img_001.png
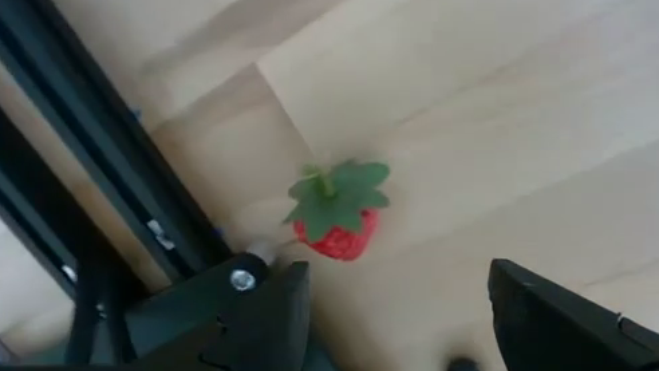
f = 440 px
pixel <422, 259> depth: 17.3 centimetres
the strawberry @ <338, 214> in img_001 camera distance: 15.3 centimetres
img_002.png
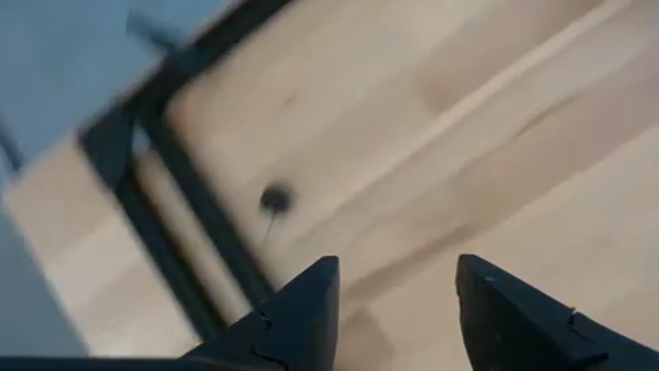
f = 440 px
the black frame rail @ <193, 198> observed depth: 35.9 centimetres
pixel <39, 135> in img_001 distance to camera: 17.8 centimetres
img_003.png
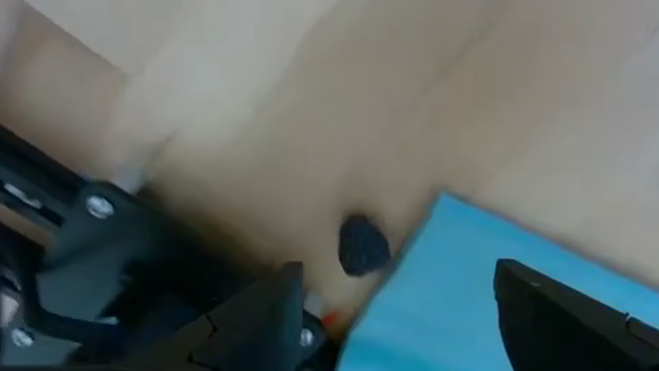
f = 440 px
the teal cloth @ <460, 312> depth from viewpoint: 19.0 centimetres
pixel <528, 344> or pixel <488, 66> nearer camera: pixel <528, 344>
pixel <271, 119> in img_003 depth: 17.6 centimetres
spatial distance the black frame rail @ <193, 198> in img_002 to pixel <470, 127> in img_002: 22.7 centimetres
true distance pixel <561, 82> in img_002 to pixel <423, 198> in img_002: 13.2 centimetres
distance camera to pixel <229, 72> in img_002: 36.7 centimetres
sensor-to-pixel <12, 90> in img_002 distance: 132.1 centimetres
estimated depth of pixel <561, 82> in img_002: 31.2 centimetres
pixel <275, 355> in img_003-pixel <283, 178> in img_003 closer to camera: pixel <275, 355> in img_003
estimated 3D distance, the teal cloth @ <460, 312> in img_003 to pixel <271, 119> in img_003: 11.8 centimetres
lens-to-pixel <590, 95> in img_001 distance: 13.9 centimetres
